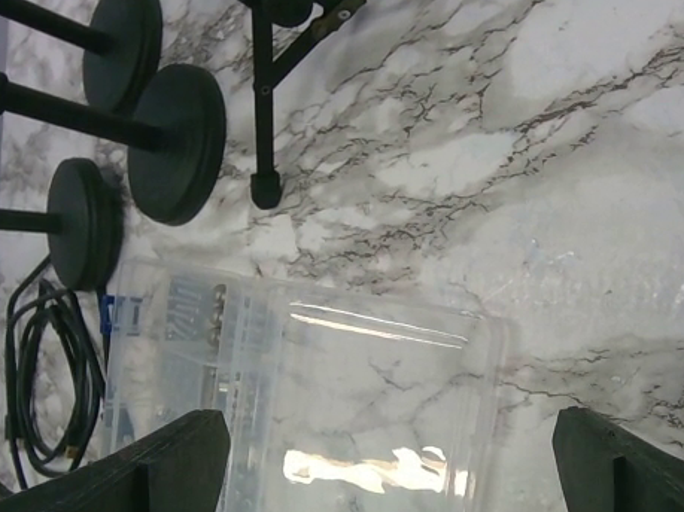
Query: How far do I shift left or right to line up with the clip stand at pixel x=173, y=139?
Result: From here, 15 centimeters to the left.
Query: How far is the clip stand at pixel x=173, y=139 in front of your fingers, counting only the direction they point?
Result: Estimated 27 centimeters.
